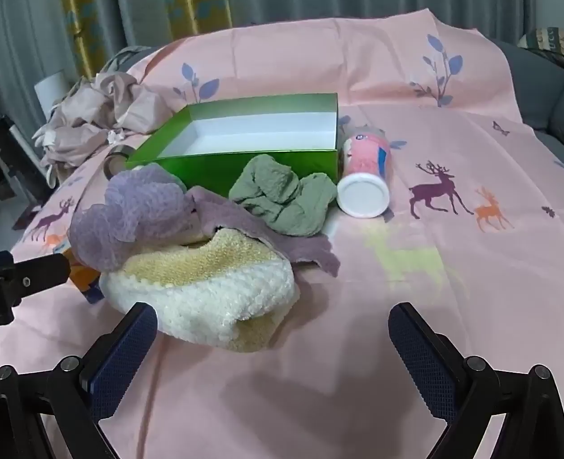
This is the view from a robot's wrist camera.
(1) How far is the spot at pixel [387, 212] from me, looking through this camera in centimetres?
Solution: 29.3 cm
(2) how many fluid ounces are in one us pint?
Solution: there are 16 us fluid ounces in a us pint.
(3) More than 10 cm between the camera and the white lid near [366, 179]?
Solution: yes
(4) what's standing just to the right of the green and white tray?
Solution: a pink container with a white cap is next to it.
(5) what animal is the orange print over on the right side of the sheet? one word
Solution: deer
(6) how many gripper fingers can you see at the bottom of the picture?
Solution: there are two gripper fingers.
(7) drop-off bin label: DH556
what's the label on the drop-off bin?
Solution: it's DH556
